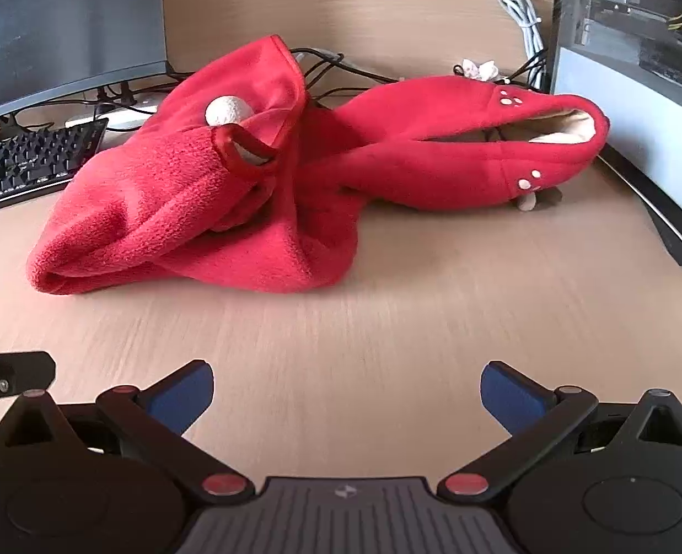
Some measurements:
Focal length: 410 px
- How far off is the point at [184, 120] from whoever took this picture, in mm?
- 399 millimeters
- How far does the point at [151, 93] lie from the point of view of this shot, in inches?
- 21.3 inches
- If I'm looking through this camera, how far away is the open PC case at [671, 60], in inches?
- 9.1 inches
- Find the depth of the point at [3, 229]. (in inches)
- 13.6 inches
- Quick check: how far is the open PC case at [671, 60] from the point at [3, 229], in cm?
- 68.3 centimeters
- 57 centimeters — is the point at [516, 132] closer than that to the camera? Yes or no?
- Yes
